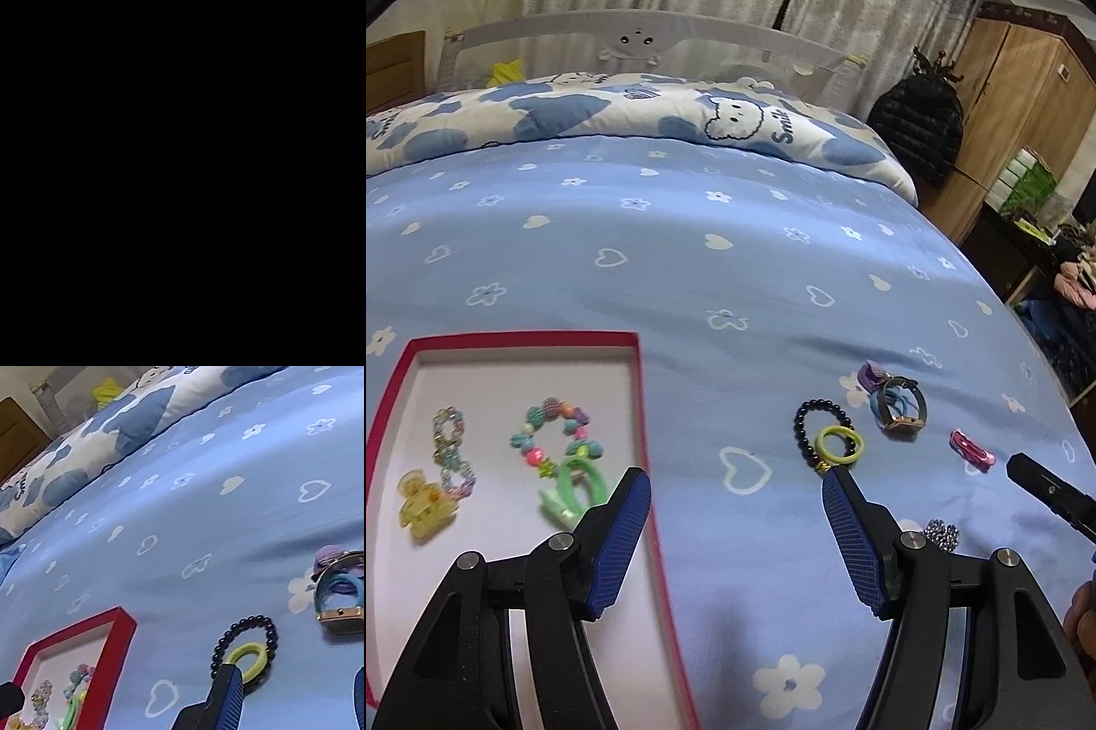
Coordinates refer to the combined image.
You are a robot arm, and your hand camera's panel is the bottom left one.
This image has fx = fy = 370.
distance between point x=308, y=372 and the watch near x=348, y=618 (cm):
65.5
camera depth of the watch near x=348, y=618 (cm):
21.0
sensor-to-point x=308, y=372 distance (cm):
69.2
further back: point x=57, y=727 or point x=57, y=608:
point x=57, y=608
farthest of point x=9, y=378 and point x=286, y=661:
point x=9, y=378
